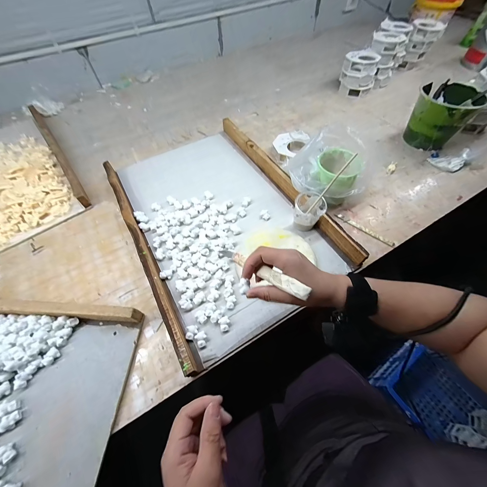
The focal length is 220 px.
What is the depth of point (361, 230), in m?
0.53
